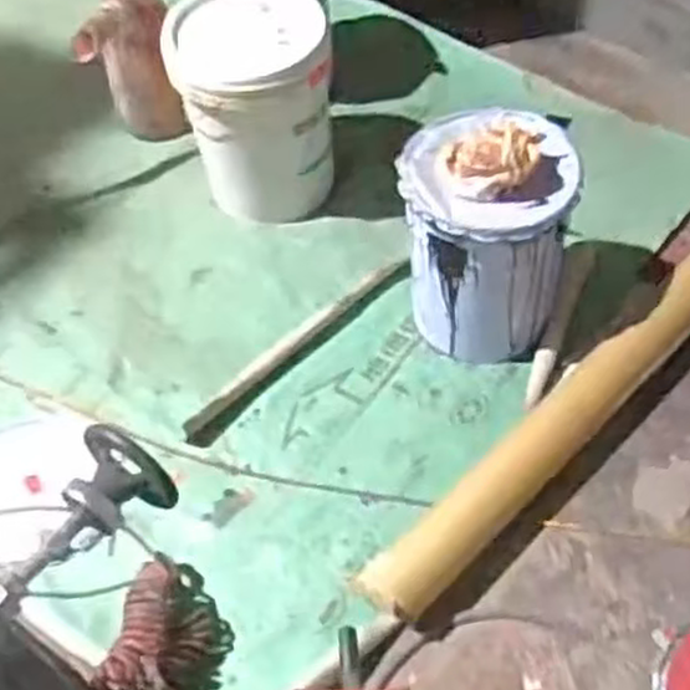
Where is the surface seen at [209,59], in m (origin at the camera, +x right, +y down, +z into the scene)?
(-0.256, -0.544, 1.868)

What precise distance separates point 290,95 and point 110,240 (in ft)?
1.62

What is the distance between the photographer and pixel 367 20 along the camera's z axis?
2.35 m

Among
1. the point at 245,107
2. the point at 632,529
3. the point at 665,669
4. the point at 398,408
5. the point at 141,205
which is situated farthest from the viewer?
the point at 141,205

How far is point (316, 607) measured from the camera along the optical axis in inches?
60.14

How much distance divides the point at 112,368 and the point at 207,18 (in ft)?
2.33

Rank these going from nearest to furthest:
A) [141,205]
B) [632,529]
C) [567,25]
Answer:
[632,529] → [141,205] → [567,25]

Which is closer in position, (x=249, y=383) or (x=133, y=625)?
(x=133, y=625)

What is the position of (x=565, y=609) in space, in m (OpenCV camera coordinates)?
(0.353, 0.425, 1.462)

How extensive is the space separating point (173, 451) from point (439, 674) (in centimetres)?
60.2

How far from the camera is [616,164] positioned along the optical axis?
2.01 m

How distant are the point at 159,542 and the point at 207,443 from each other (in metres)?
0.21

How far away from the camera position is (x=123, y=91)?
2163 millimetres

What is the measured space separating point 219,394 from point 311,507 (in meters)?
0.28

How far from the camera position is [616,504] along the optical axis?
5.138 ft

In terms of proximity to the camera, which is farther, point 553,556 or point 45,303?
point 45,303

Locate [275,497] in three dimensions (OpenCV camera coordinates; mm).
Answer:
(-120, 267, 1640)

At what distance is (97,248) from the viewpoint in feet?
6.63

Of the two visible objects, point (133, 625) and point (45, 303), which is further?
point (45, 303)

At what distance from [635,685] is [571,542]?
0.25 metres

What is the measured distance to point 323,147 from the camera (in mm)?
1997

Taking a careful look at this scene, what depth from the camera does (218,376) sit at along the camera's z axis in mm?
1779

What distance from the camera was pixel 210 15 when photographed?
1900mm
